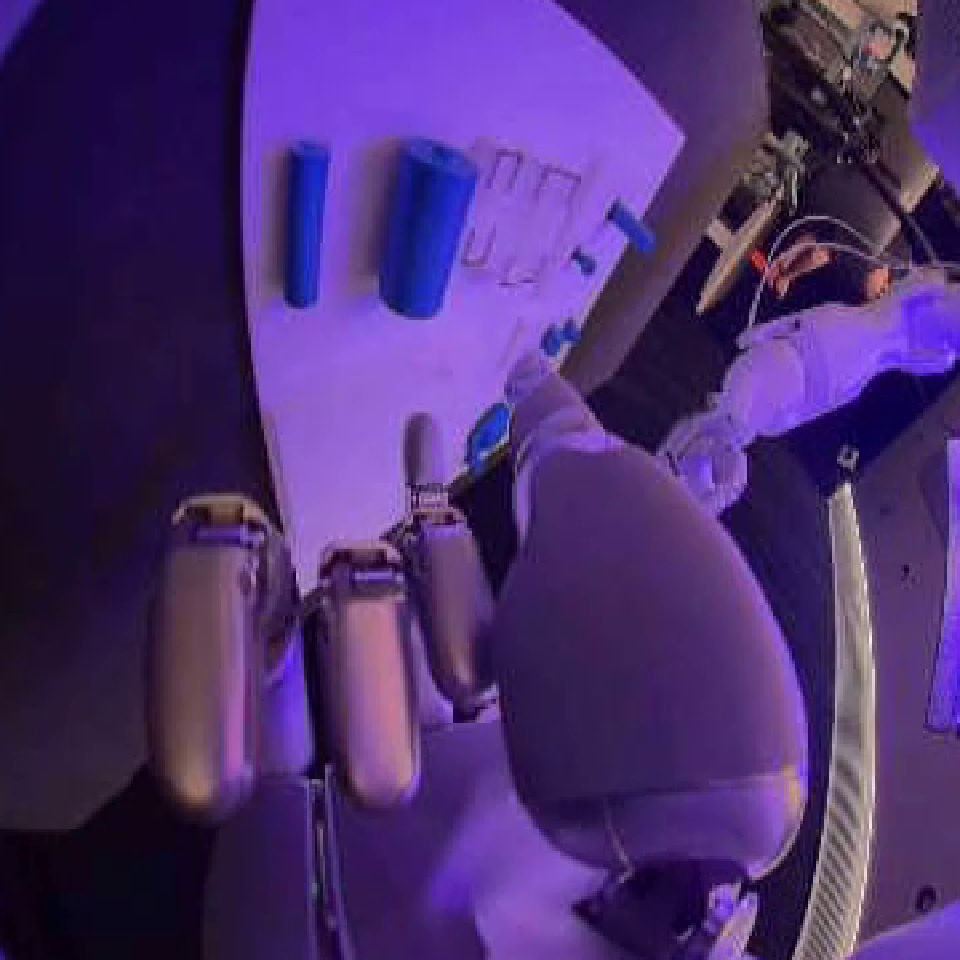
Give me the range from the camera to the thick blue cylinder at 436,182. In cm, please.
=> about 11.1 cm
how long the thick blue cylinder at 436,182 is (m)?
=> about 0.060 m
